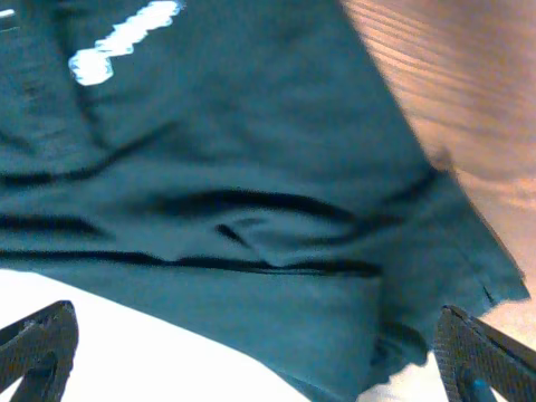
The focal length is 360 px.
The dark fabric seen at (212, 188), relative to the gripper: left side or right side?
Left
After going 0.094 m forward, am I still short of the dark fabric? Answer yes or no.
Yes
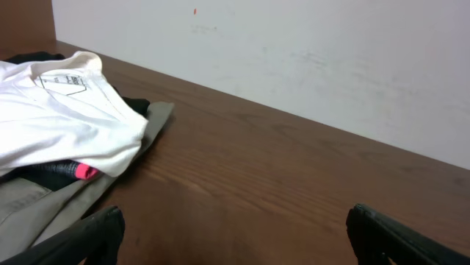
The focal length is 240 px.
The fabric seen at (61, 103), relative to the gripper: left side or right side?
Left
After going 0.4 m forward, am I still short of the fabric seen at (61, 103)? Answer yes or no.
No
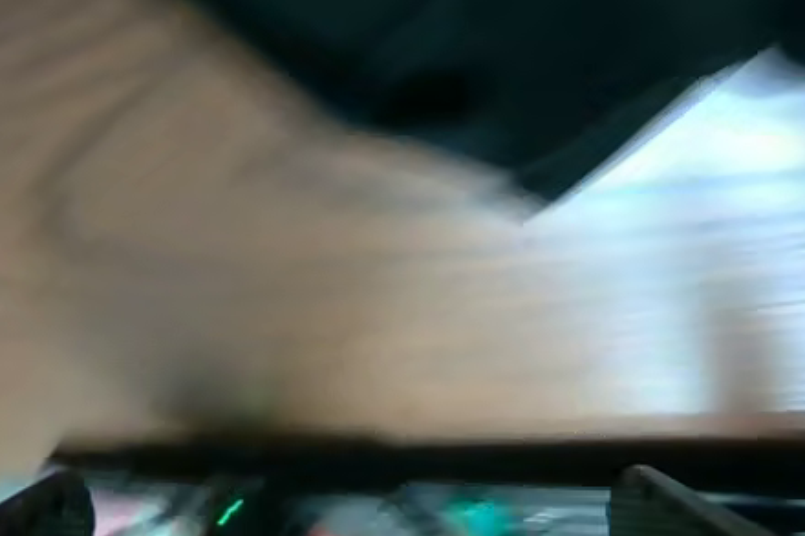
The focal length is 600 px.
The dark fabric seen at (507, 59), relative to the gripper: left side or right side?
Right
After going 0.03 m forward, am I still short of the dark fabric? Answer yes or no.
Yes
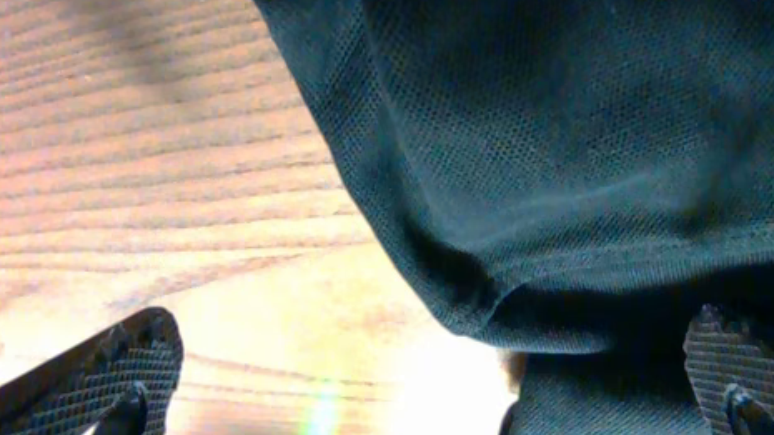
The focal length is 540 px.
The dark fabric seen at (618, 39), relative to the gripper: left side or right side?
Right
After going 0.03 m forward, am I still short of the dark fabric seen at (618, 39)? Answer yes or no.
No
